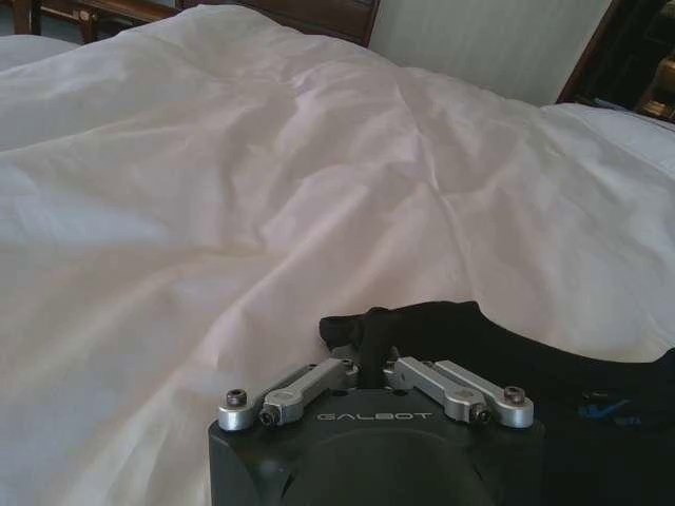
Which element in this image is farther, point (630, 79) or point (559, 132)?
point (630, 79)

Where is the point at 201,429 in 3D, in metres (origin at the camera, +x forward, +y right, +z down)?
(0.184, -0.061, 0.076)

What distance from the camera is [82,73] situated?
1.429 ft

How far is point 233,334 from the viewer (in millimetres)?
238

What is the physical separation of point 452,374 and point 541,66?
356.8 centimetres

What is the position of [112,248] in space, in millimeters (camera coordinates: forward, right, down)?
(273, -150, -7)

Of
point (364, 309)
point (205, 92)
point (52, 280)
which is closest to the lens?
point (52, 280)

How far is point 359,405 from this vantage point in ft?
0.49

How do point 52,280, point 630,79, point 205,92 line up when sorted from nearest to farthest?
point 52,280 → point 205,92 → point 630,79

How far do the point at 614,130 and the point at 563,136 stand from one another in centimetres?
30.4

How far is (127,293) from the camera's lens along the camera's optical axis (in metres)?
0.24

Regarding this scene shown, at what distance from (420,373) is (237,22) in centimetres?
104.0

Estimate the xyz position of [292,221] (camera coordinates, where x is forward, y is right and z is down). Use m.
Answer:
(0.353, -0.040, -0.031)

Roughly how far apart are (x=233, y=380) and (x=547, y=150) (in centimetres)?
79.4

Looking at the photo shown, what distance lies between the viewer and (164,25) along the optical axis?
75.5cm

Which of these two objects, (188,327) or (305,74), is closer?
(188,327)

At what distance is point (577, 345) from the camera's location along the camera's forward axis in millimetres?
313

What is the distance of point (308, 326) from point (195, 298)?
0.07 metres

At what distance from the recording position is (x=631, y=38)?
2793 millimetres

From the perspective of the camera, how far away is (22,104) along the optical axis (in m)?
0.34

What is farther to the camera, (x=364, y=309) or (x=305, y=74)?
(x=305, y=74)

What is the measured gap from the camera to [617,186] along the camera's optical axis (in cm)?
70.1

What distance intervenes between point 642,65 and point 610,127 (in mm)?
2332
